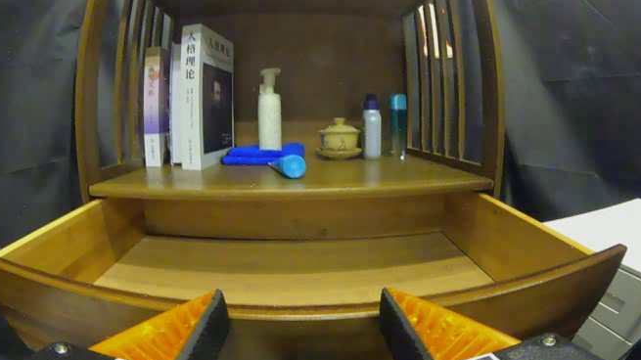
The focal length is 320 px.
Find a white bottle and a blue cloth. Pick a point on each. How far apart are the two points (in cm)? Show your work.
White bottle: pixel (270, 100), depth ≈ 58.2 cm
Blue cloth: pixel (244, 156), depth ≈ 55.1 cm
Offset in the image plane ≈ 12.6 cm
Depth offset = 58.2 - 55.1 = 3.1 cm
Total distance = √(offset in the image plane² + depth offset²) = √(12.6² + 3.1²) = 13.0 cm
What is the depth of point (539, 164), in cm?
94.8
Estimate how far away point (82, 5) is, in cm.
84.5
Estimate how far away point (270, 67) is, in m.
0.68
